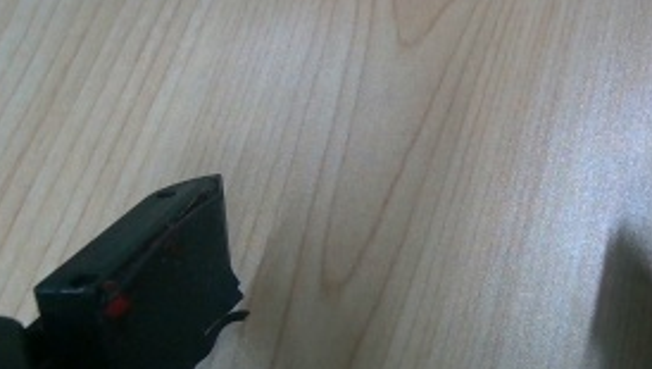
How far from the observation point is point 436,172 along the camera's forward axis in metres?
0.109

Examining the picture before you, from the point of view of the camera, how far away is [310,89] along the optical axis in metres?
0.121

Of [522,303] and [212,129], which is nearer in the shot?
[522,303]

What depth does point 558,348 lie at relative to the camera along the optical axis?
93mm

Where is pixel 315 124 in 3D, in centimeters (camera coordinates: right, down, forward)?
(-0.2, -1.3, 11.8)

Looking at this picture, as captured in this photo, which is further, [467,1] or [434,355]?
[467,1]

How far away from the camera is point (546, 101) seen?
109 mm

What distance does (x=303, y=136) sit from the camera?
0.385 feet

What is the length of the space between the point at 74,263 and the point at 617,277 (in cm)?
9.2

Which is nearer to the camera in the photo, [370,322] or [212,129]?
[370,322]

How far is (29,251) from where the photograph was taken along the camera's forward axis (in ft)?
0.395

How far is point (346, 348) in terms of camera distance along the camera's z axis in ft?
0.329

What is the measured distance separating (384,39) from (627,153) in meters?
0.060

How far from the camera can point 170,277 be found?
0.250 feet

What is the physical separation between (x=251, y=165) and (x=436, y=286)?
0.158 ft

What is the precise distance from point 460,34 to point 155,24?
75 millimetres

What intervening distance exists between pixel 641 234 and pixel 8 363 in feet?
0.341

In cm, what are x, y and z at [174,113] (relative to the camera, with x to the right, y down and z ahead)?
(-3.4, -1.6, 12.6)

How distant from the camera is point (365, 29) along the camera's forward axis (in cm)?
12.4

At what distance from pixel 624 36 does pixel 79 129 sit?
128mm

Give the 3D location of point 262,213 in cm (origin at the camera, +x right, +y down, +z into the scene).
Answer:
(-1.3, 0.6, 11.3)
